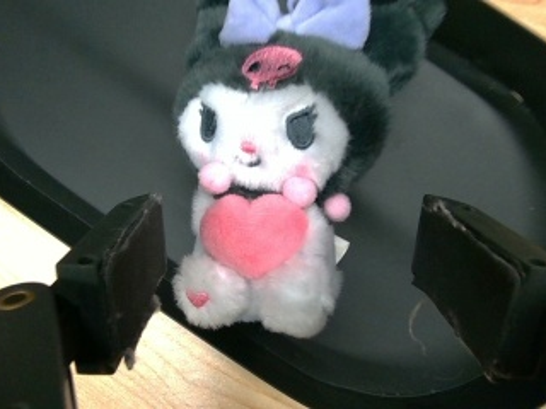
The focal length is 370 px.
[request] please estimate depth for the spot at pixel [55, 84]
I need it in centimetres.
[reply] 16.3 cm
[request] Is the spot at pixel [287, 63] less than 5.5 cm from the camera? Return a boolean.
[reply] false
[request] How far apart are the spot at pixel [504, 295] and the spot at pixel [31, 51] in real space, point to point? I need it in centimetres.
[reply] 19.9 cm
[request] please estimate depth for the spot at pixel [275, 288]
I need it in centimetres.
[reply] 10.7 cm
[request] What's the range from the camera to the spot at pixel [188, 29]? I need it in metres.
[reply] 0.164 m
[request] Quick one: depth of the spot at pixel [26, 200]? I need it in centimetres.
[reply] 14.3 cm
